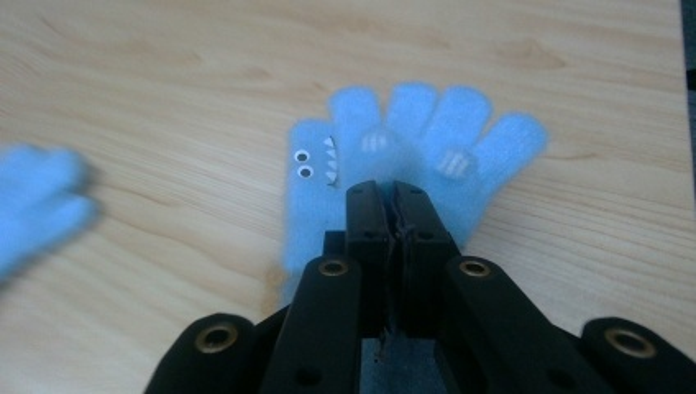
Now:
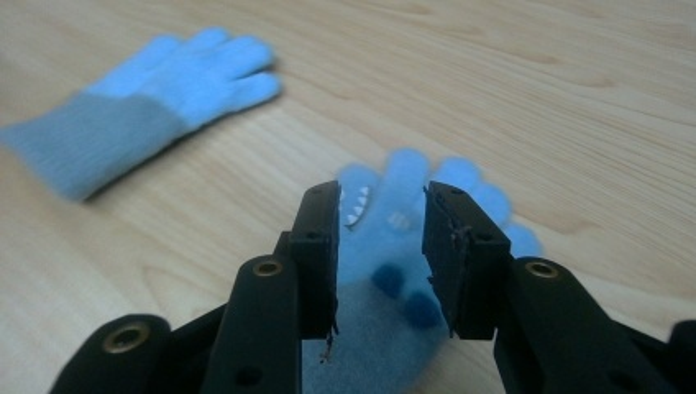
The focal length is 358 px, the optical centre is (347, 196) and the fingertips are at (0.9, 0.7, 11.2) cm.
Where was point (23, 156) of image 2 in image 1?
out of view
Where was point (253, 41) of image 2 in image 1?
[60, 154]
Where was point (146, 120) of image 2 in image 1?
out of view
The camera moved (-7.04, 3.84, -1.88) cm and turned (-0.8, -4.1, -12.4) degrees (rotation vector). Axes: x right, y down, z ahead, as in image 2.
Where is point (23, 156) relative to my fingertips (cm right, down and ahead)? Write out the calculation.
In image 1: out of view, so can't triangulate
Depth by eye ≈ 15.6 cm
Right of the camera = (x − centre x) × depth ÷ focal length = (23 − 347) × 15.6 ÷ 358 = -14.1 cm
Down from the camera = (y − centre y) × depth ÷ focal length = (156 − 196) × 15.6 ÷ 358 = -1.7 cm
From the fingertips = (right, down, depth) − fingertips = (-14.1, -1.7, 15.6) − (0.9, 0.7, 11.2) = (-15.0, -2.4, 4.4) cm
Between the fingers? no
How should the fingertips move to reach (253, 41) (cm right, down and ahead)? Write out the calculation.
In image 1: (60, 154)
Lens distortion: small
Without the rotation = (60, 154) rotated by (0.8, 4.1, 12.4) degrees = (114, 96)
Parallax in x = 114 − 253 = -139 px
Pixels from centre = 114 − 347 = -233 px
Depth = (focal length × move right − pixels from centre × move ahead) ÷ parallax = (358 × (-7.04) − (-233) × (-1.88)) ÷ (-139) = (-2520.32 − 438.04) ÷ (-139) = -2958.36 ÷ (-139) = 21.3 cm
Right of the camera = (x − centre x) × depth ÷ focal length = (253 − 347) × 21.3 ÷ 358 = -5.6 cm
Down from the camera = (y − centre y) × depth ÷ focal length = (41 − 196) × 21.3 ÷ 358 = -9.2 cm
From the fingertips = (right, down, depth) − fingertips = (-5.6, -9.2, 21.3) − (0.9, 0.7, 11.2) = (-6.5, -9.9, 10.1) cm
Between the fingers? no
